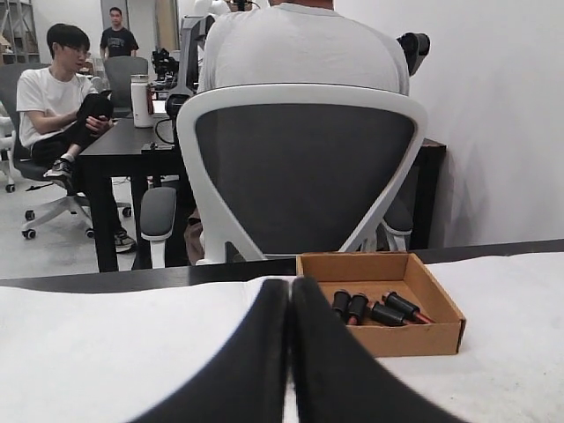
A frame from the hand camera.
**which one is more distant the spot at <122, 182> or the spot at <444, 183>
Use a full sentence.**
Measured from the camera, the farther of the spot at <122, 182> and the spot at <444, 183> is the spot at <122, 182>.

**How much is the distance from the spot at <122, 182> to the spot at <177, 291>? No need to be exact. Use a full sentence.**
The 3D distance between the spot at <122, 182> and the spot at <177, 291> comes to 2834 millimetres.

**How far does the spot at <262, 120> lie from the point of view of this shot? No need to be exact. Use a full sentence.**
In this image, the depth of the spot at <262, 120> is roughly 708 millimetres.

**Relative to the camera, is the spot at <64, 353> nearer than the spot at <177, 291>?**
yes

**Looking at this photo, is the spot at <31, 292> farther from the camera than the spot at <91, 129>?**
no

